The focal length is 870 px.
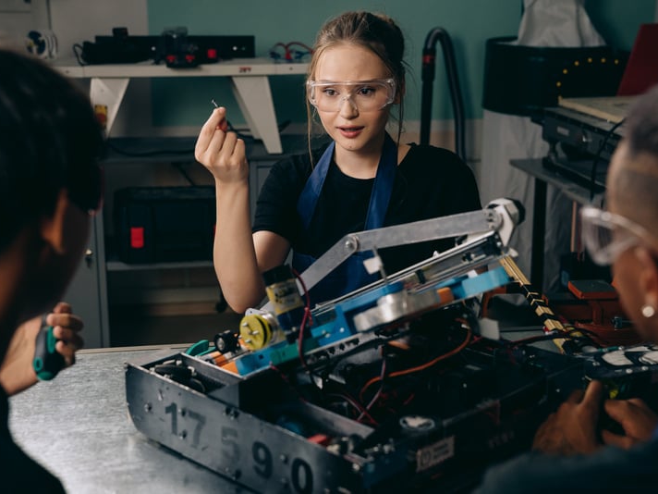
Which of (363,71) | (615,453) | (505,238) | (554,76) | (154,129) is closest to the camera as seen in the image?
(615,453)

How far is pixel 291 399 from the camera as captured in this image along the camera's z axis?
1.28 m

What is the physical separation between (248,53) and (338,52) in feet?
6.84

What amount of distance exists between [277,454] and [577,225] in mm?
2693

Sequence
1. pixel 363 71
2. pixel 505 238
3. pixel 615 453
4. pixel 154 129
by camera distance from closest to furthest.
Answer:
pixel 615 453, pixel 505 238, pixel 363 71, pixel 154 129

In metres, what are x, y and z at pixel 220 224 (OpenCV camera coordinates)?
(-0.21, -0.04, 1.68)

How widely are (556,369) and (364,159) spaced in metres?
0.83

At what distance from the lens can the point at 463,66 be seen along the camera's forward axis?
4.38 m

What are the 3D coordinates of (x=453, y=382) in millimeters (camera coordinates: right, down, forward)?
(181, 198, 1268)

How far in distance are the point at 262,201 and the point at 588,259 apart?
1.39 m

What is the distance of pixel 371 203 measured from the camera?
1.96 m

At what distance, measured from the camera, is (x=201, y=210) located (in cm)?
375

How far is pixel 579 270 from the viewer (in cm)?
267

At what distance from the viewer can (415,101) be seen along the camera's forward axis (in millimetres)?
4326

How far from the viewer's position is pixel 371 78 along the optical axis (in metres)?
1.88

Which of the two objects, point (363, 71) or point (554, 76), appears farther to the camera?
point (554, 76)

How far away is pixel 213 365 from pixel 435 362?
0.34m

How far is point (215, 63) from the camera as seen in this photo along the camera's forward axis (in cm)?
372

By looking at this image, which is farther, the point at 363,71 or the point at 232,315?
the point at 232,315

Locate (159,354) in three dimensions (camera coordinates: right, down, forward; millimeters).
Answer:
(-283, 180, 1450)

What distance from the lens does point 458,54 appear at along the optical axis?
14.3 feet

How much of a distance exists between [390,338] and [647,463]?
2.24 feet

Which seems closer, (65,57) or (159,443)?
(159,443)
